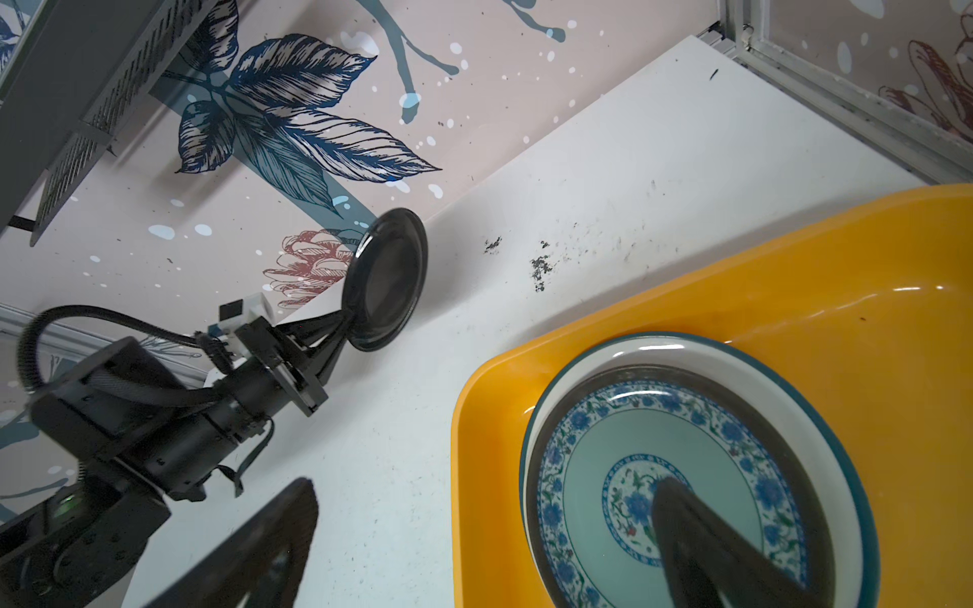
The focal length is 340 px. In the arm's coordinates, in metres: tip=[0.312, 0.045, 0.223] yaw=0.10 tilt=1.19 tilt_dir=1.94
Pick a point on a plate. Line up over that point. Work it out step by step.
Plate: at (697, 355)
Going straight down, the gripper lands at: (628, 532)
Offset right in the picture ≈ 0.067 m
Offset up in the picture ≈ 0.087 m
Picture right, in the arm's axes = (cos(yaw), sin(yaw)) = (cos(0.10), sin(0.10)) = (0.995, 0.100)
Picture up, in the arm's axes = (-sin(yaw), cos(yaw)) = (-0.100, 0.995)
Move = offset right × picture right + offset up × picture up = 0.067 × (0.995, 0.100) + 0.087 × (-0.100, 0.995) = (0.058, 0.093) m
Goal = tip + move = (0.312, 0.045) + (0.058, 0.093) = (0.370, 0.138) m
Length of the move = √(0.058² + 0.093²) = 0.110 m
Lined up already (within 0.02 m)? 0.110 ≥ 0.02, so no
